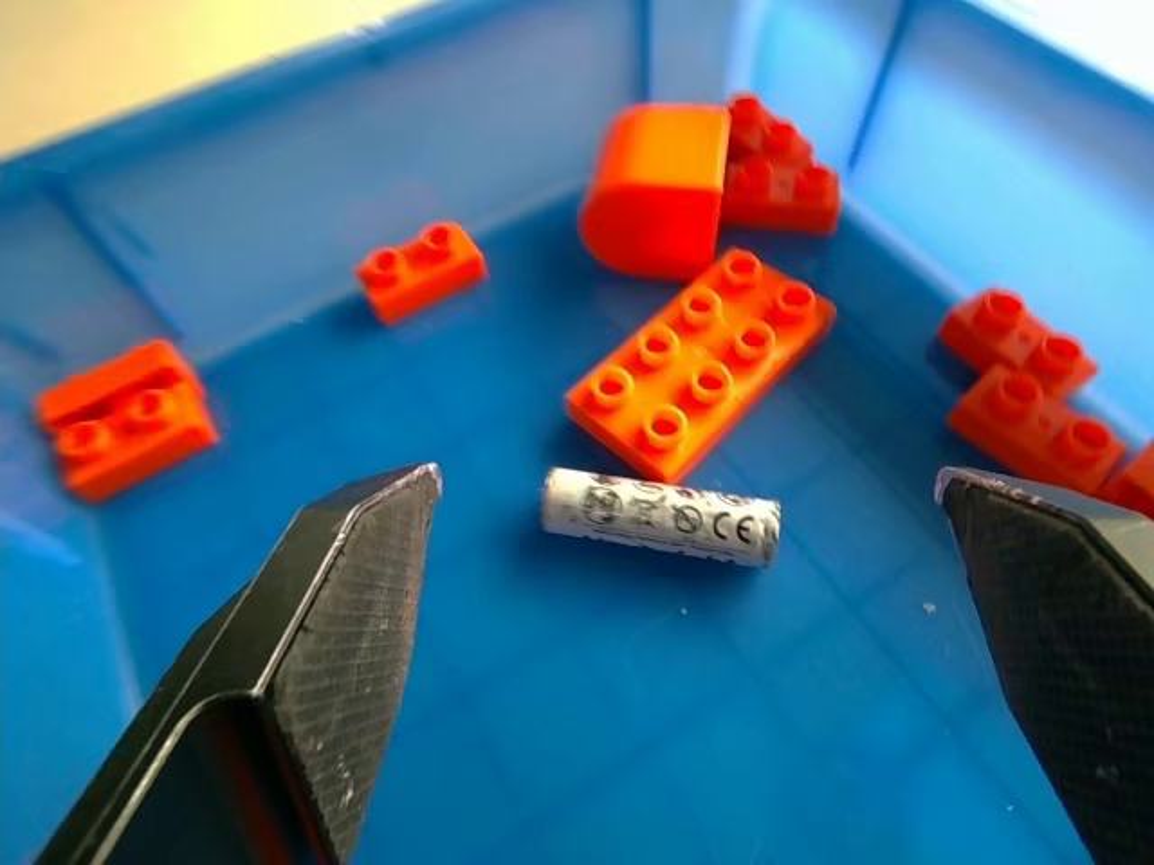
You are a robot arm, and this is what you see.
1. Compute the norm of the vector from the batteries at (662,518) to the long orange brick at (698,364).
Estimated: 0.045 m.
2. Along its longest axis, how long is the batteries at (662,518)?
around 0.050 m
3. Tell me how wide the batteries at (662,518) is.
Close to 0.014 m.
4. which is nearer, the long orange brick at (698,364) or the batteries at (662,518)
The batteries is the nearer one.
